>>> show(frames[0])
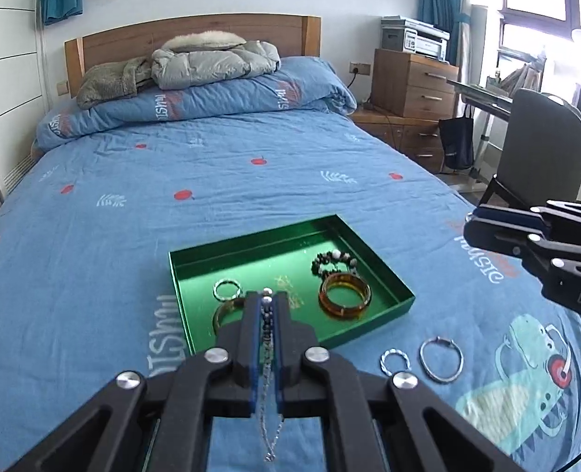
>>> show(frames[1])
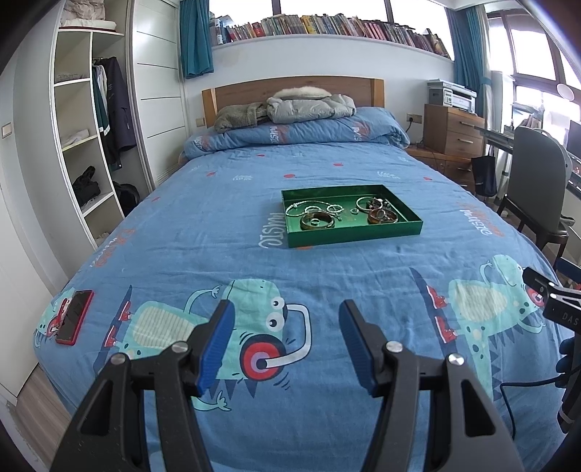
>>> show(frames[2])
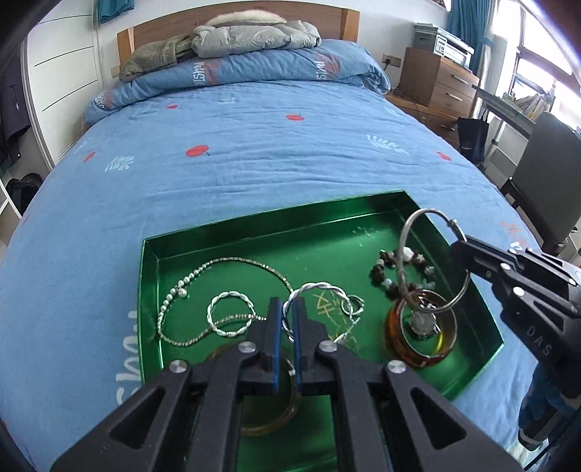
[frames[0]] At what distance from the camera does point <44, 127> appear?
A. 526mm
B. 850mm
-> B
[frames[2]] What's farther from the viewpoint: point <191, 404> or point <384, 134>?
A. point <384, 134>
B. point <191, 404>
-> A
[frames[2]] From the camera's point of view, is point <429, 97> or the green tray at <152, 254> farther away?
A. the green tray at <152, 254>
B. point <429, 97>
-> B
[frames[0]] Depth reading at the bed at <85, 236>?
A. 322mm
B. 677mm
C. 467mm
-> C
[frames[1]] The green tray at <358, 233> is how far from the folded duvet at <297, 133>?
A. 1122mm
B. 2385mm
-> A
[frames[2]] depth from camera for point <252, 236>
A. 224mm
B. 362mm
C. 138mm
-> A
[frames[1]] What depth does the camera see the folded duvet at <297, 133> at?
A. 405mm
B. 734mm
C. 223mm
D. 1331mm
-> D
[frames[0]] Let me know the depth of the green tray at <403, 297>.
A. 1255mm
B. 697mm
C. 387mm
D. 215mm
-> C
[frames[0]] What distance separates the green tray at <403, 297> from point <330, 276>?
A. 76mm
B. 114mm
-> B
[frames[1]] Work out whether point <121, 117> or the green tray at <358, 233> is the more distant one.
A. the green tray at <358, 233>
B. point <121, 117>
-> B
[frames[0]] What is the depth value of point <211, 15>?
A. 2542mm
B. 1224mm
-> B
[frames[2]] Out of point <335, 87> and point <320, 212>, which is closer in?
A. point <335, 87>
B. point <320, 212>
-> B
